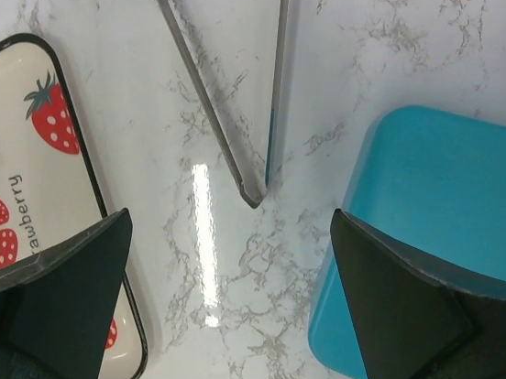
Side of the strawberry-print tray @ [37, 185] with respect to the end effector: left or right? left
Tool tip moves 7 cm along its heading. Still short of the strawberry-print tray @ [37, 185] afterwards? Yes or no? yes
